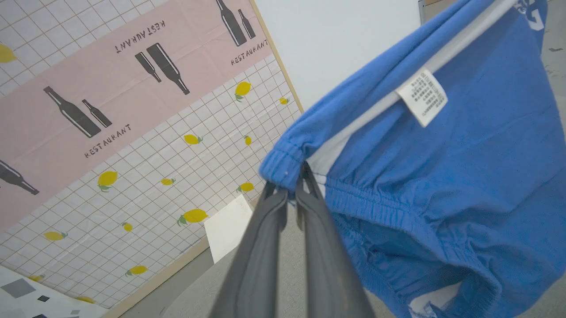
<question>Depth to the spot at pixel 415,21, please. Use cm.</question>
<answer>143.5</answer>
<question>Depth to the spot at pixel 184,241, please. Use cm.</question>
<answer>99.1</answer>
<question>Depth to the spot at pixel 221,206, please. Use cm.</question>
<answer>102.0</answer>
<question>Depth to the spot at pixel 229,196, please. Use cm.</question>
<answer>102.1</answer>
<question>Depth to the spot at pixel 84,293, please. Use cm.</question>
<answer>84.8</answer>
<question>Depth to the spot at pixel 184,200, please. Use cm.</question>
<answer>91.9</answer>
